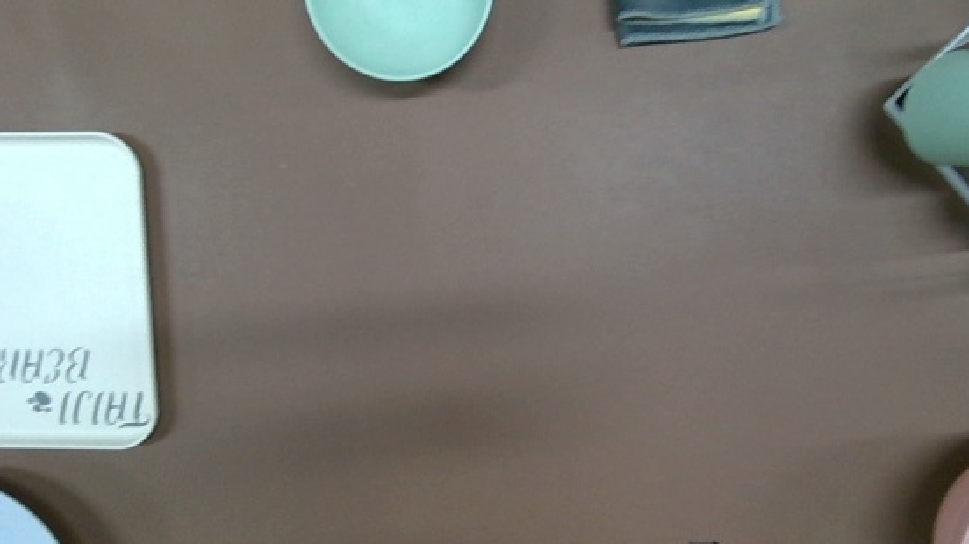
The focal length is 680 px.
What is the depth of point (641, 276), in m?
0.551
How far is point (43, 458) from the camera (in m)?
0.592
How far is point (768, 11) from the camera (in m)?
0.515
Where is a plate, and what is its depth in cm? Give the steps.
Pixel: (60, 304)
Edges: (63, 134), (63, 448)
Size in pixels = 448 − 134 = 314 px
Physical size ≈ 26.8 cm
Distance from the camera = focal length × physical size ÷ size in pixels = 680 × 26.8 ÷ 314 = 58.0 cm
